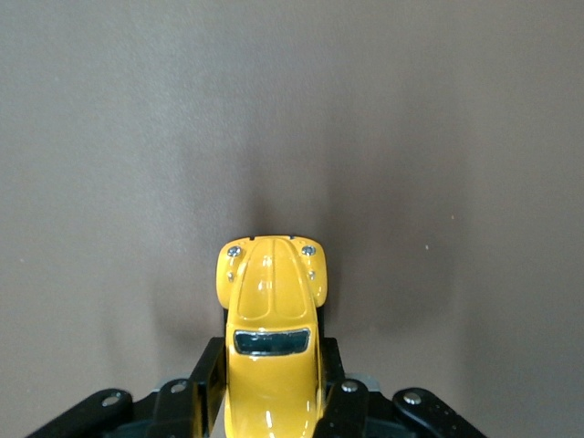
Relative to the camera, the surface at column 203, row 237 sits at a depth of 15.9 cm.
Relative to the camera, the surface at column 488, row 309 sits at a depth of 17.4 cm.
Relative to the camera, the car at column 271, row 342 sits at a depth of 13.4 cm.
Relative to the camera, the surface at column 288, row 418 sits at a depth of 13.3 cm.
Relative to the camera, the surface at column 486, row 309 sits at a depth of 17.4 cm.
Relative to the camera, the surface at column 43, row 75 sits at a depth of 14.6 cm.
